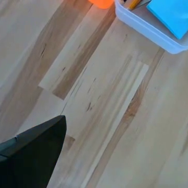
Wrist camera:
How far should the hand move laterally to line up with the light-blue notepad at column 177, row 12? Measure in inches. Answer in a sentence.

The left-right offset of the light-blue notepad at column 177, row 12 with respect to the end effector is 3.5 inches right.

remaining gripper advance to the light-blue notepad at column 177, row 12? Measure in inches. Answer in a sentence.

Ignoring sideways offset, the light-blue notepad at column 177, row 12 is ahead of the fingertips along the gripper's axis by 8.1 inches.

